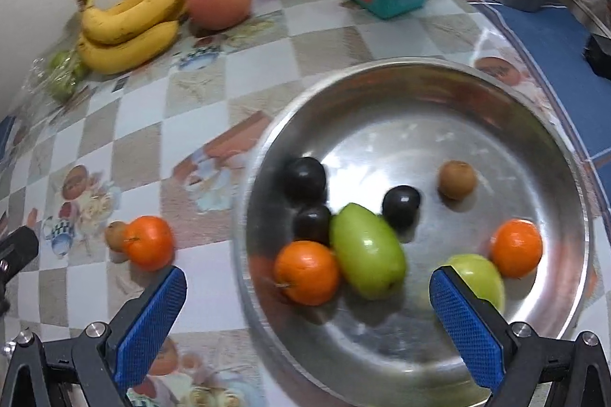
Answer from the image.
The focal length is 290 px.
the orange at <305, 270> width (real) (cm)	4
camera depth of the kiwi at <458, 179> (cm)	16
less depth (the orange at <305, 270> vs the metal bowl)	orange
